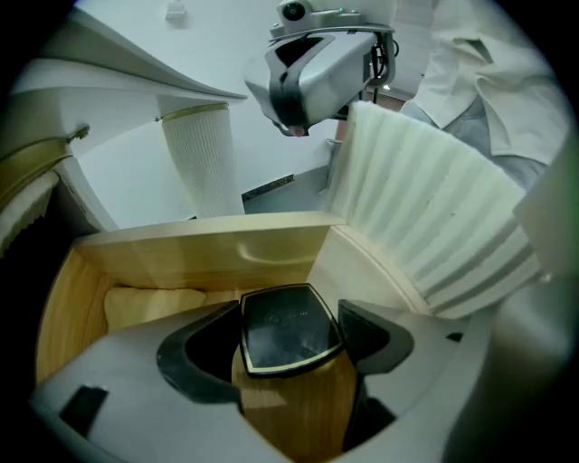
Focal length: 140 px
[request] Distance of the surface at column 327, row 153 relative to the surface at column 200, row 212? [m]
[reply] 1.355 meters
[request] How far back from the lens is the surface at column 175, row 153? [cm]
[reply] 38.9 centimeters
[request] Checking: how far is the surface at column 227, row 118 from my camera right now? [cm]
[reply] 40.3 centimeters
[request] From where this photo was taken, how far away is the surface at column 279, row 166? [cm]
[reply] 112.1 centimeters
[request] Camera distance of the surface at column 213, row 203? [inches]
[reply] 23.5 inches
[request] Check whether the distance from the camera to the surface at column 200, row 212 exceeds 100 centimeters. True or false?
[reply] false
